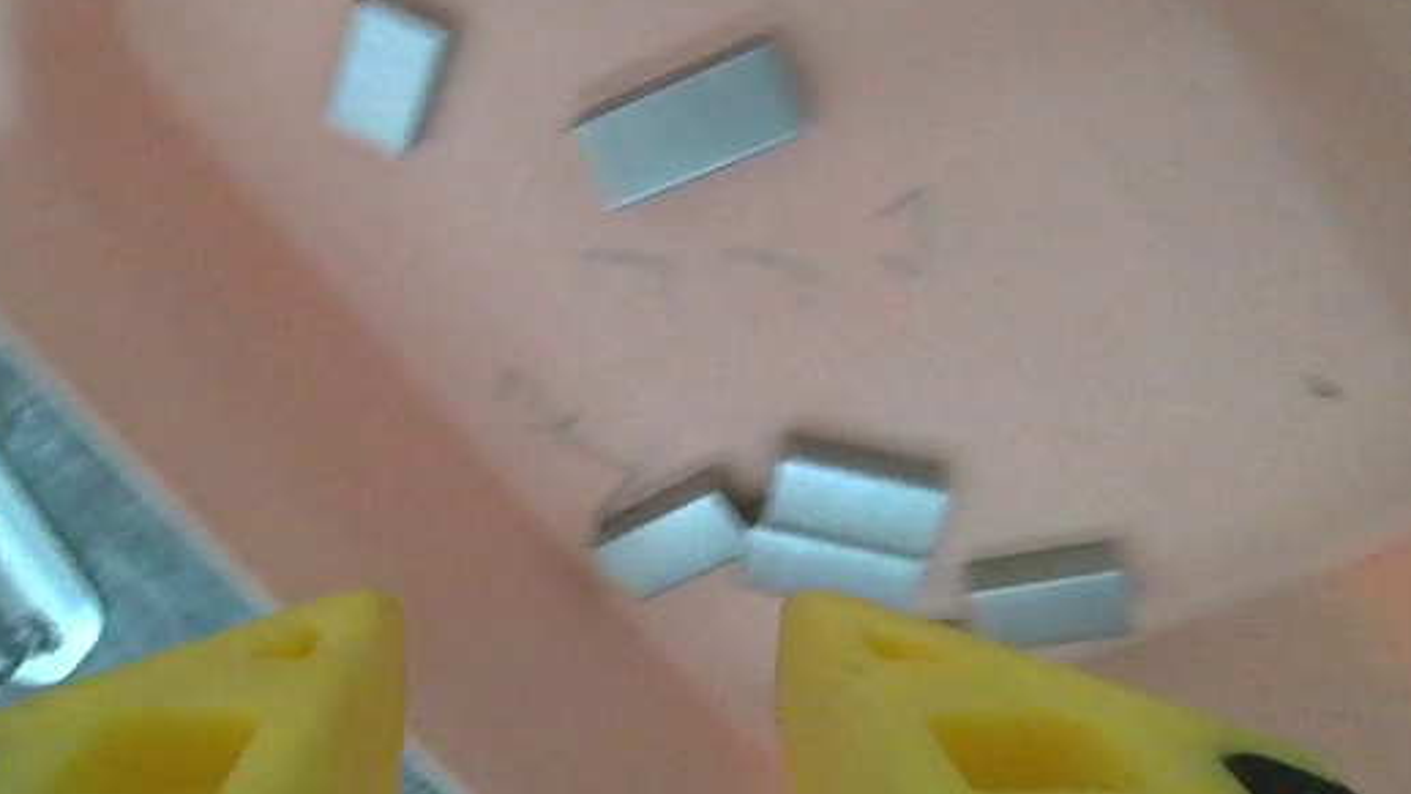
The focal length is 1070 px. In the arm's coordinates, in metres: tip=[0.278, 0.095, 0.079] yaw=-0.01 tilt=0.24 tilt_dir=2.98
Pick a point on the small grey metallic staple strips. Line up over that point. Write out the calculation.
Small grey metallic staple strips: pixel (691, 118)
Spot straight below the gripper: (701, 309)
Offset right in the image ≈ -0.001 m
Offset up in the image ≈ 0.029 m
Image right, in the arm's axes = (cos(yaw), sin(yaw)) = (cos(-0.01), sin(-0.01)) = (1.000, -0.010)
Image up, in the arm's axes = (-sin(yaw), cos(yaw)) = (0.010, 1.000)
Move = offset right * image right + offset up * image up = -0.001 * (1.000, -0.010) + 0.029 * (0.010, 1.000) = (-0.001, 0.029) m
Target = tip + move = (0.278, 0.095) + (-0.001, 0.029) = (0.277, 0.124) m
Distance to move = sqrt((-0.001)^2 + 0.029^2) = 0.029 m
Lined up already (within 0.02 m)? 0.029 >= 0.02, so no
